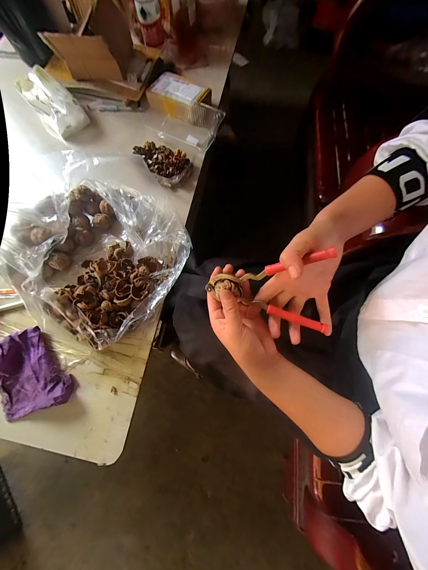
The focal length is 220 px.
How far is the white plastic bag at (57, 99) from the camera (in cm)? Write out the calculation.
Endpoints: (28, 73), (76, 133)
Real size ~ 20.2 cm
Apparent size = sqrt((76 - 28)**2 + (133 - 73)**2) = 77 px
Depth = focal length * real size / apparent size = 220 * 20.2 / 77 = 57.7 cm
